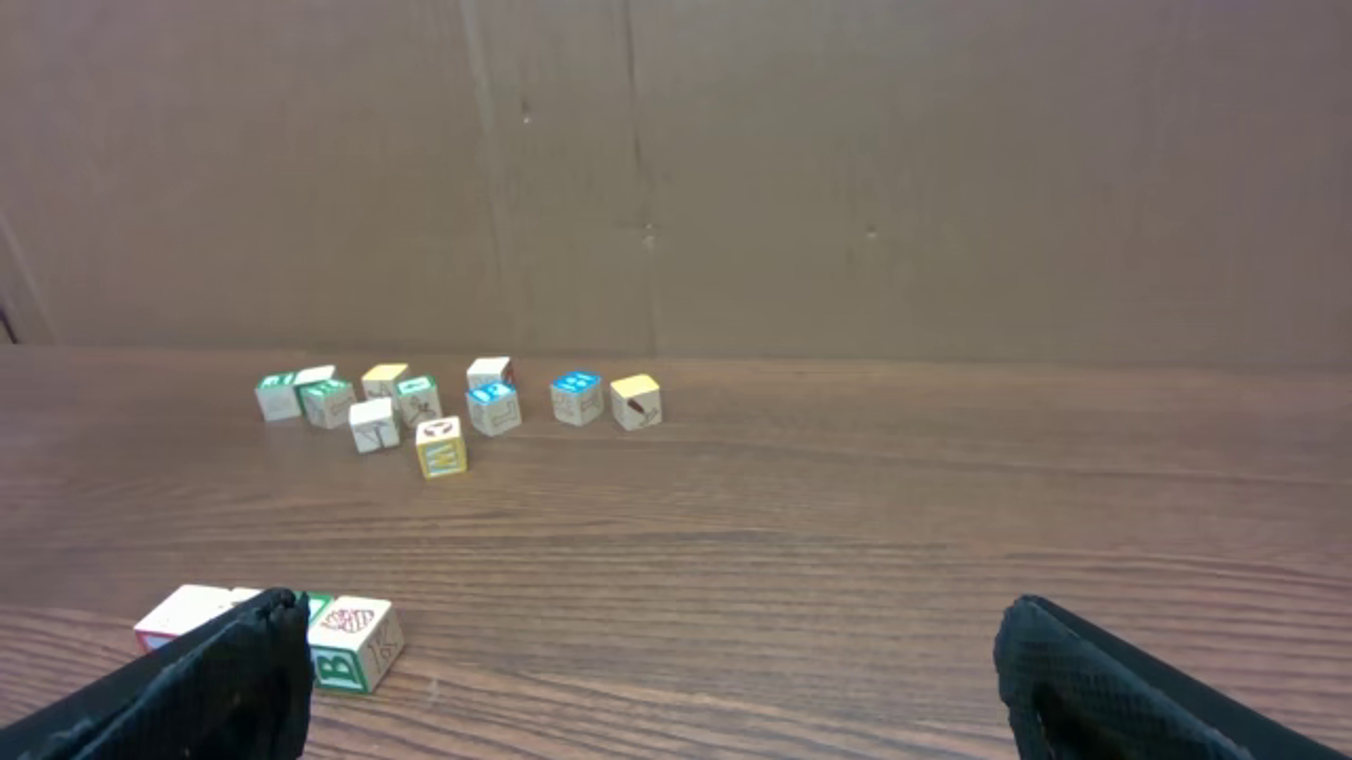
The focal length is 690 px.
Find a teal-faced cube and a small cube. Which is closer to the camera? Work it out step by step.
Teal-faced cube: at (575, 391), depth ~ 53.1 cm
Small cube: at (353, 634), depth ~ 31.4 cm
Depths: 31.4 < 53.1
Closer: small cube
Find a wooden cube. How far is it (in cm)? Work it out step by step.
Pixel: (438, 442)
Opposite edges: (435, 421), (445, 473)
Size in the image = sqrt((445 - 435)**2 + (473 - 421)**2) = 53 px
True size ~ 3.8 cm
Distance from the camera = focal length * true size / size in the image = 690 * 3.8 / 53 = 49.5 cm
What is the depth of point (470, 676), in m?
0.32
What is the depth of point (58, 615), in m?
0.38
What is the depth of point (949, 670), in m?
0.31
